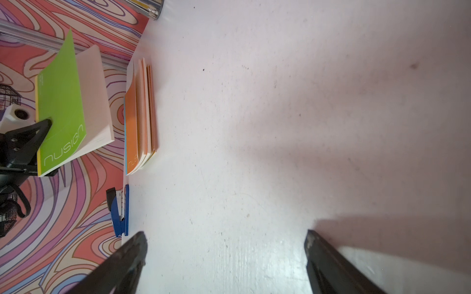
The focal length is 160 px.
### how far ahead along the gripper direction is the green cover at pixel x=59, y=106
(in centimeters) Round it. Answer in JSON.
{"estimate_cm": 23}

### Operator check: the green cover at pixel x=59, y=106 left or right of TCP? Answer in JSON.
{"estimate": "left"}

